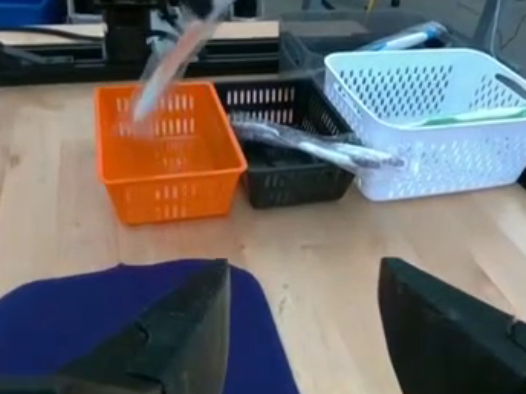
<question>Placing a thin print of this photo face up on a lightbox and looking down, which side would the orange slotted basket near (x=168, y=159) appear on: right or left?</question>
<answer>Left</answer>
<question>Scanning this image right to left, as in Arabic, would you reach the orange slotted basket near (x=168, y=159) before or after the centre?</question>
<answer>After</answer>
